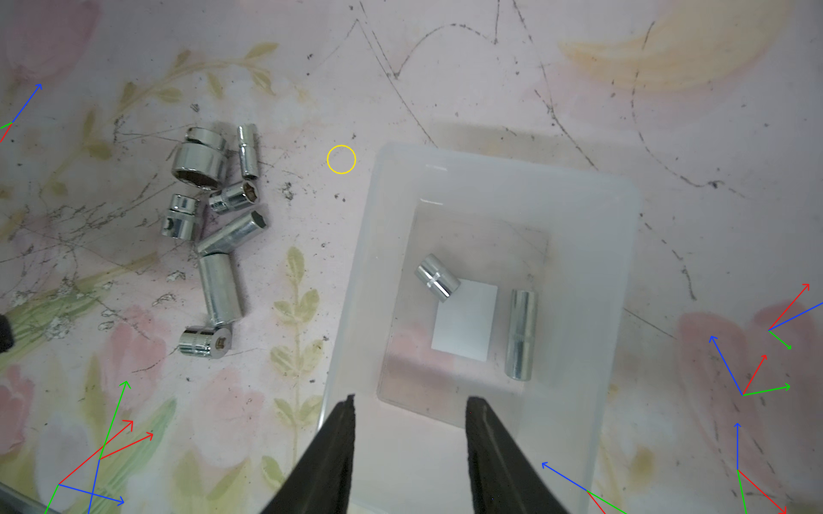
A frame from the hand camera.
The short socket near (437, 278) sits 0.19m from the camera.
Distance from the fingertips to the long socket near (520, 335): 0.10m.
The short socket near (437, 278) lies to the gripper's right.
